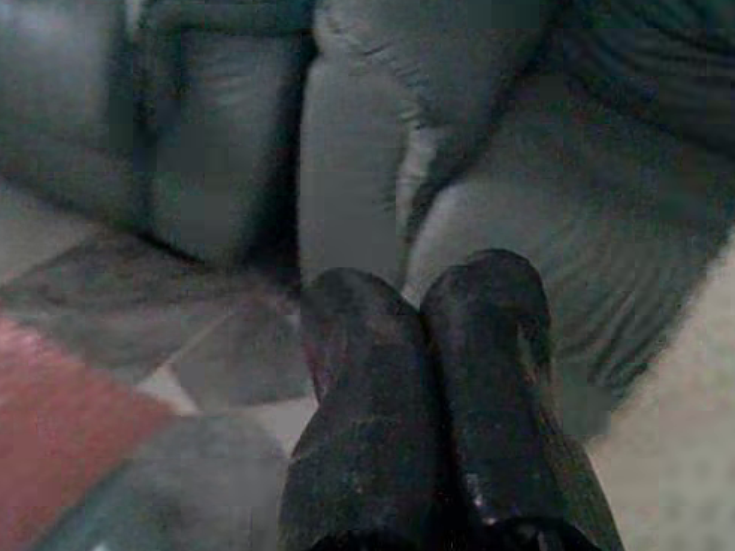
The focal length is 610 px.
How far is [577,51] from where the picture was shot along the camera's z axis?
1.017 m

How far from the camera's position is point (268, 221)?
955mm

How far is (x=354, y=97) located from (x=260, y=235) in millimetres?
335

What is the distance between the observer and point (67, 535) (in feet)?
1.689

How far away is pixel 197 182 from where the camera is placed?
91.8cm

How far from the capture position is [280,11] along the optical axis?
2.327 ft

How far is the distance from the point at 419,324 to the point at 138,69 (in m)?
0.824

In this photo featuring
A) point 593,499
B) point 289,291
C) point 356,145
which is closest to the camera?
point 593,499

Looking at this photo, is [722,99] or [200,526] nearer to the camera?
[200,526]

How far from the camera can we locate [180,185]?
0.936 meters

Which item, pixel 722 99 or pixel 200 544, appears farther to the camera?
pixel 722 99

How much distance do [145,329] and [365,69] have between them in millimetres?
559

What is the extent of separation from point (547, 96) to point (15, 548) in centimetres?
88.2

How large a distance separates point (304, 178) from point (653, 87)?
0.594m

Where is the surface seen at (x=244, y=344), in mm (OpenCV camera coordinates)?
(-200, 113, 1000)

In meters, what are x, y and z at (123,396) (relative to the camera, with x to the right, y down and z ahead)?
(-0.206, 0.103, 0.518)

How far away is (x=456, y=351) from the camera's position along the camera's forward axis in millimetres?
73

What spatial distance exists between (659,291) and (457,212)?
244 millimetres

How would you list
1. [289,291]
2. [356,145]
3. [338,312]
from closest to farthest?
1. [338,312]
2. [356,145]
3. [289,291]

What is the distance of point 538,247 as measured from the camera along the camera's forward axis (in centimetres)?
69.4

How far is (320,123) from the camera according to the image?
2.554ft

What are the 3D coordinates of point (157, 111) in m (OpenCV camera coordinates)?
(-0.289, -0.226, 0.852)

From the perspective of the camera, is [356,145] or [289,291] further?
[289,291]
